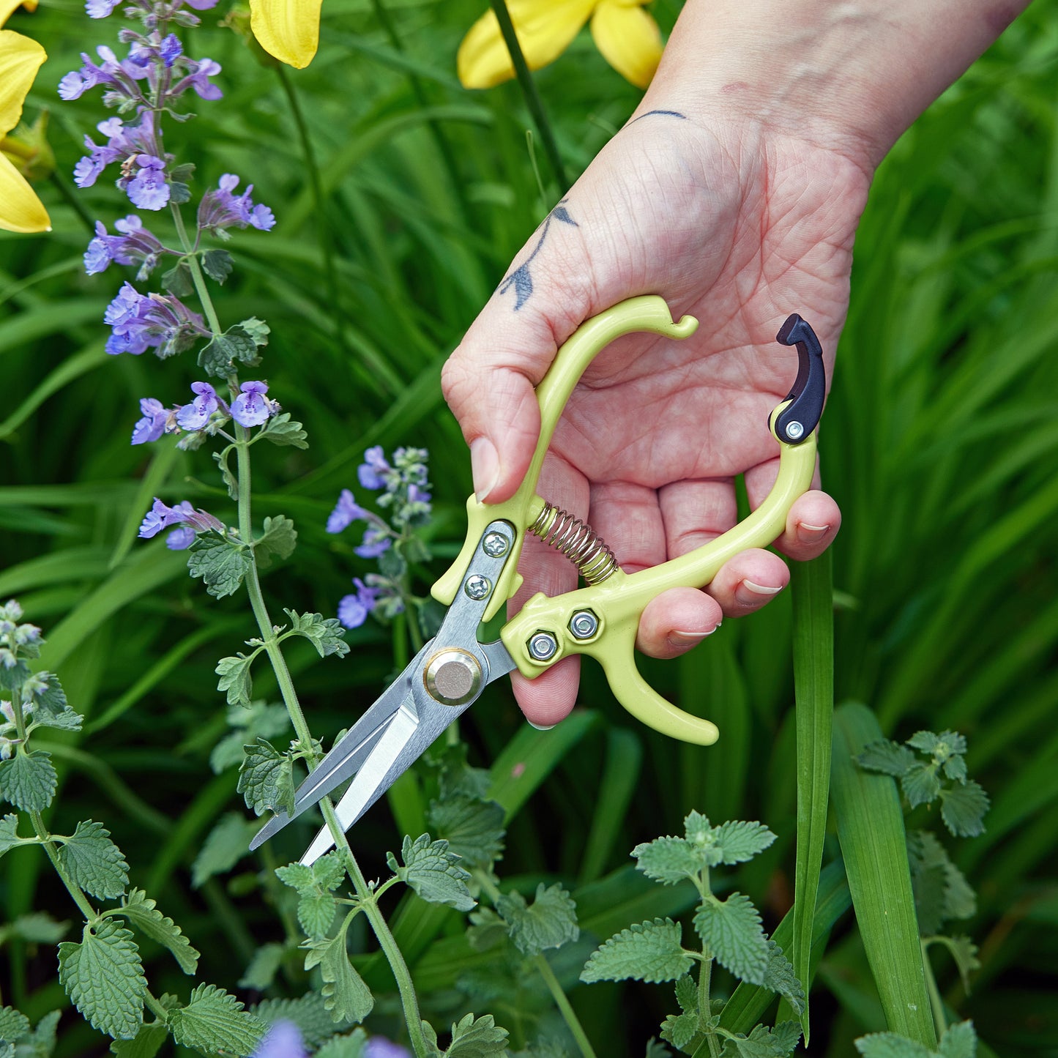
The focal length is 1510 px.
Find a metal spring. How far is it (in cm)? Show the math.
Pixel: (575, 543)
Endpoints: (539, 512), (611, 573)
Apparent size = √((611 - 539)² + (573 - 512)²) = 94 px
Physical size ≈ 2.2 cm
Distance from the camera = focal length · physical size / apparent size = 1510 · 2.2 / 94 = 35.3 cm
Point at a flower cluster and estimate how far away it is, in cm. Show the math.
Pixel: (384, 532)
Endpoints: (359, 625), (401, 447)
Apparent size = √((401 - 359)² + (625 - 447)²) = 183 px
Physical size ≈ 4.4 cm
Distance from the camera = focal length · physical size / apparent size = 1510 · 4.4 / 183 = 36.3 cm
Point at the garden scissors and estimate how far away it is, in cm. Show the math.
Pixel: (564, 613)
Endpoints: (251, 846), (813, 333)
Apparent size = √((813 - 251)² + (846 - 333)²) = 761 px
Physical size ≈ 17.4 cm
Distance from the camera = focal length · physical size / apparent size = 1510 · 17.4 / 761 = 34.5 cm
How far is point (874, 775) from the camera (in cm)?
35.5
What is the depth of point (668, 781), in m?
0.447
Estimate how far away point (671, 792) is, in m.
0.449
